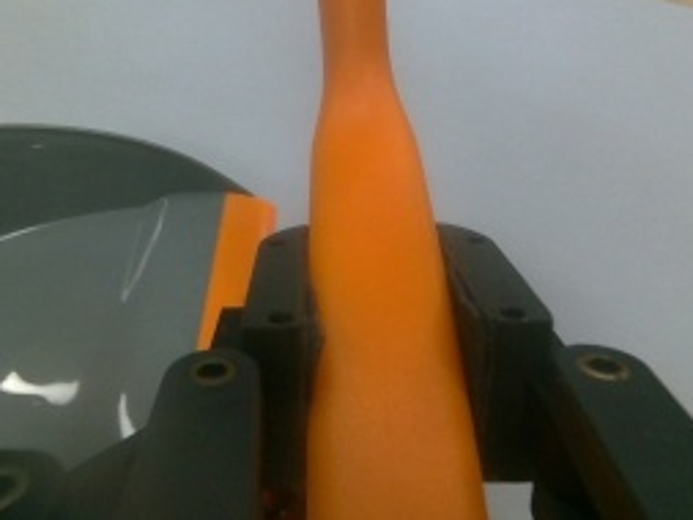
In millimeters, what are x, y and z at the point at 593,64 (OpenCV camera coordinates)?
(109, -87, 266)

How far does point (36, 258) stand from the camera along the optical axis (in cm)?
17.6

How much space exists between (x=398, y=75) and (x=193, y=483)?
227mm

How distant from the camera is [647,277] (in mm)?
186

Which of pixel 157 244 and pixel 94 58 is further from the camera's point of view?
pixel 94 58

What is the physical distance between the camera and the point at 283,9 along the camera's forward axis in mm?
289

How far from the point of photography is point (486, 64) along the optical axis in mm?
263

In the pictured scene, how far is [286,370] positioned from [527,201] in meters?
0.150

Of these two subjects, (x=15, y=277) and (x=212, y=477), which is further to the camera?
(x=15, y=277)

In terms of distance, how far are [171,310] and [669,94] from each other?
220 millimetres

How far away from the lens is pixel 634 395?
65mm

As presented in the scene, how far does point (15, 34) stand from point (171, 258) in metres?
0.170

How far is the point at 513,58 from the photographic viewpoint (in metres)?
0.266

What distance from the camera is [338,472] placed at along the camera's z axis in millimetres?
71

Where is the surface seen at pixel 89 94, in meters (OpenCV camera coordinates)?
(-0.106, -0.068, 0.236)

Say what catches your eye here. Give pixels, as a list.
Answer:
- brush handle (373, 253)

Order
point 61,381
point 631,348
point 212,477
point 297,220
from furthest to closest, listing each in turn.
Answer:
1. point 297,220
2. point 631,348
3. point 61,381
4. point 212,477

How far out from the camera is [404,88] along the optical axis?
0.813 ft
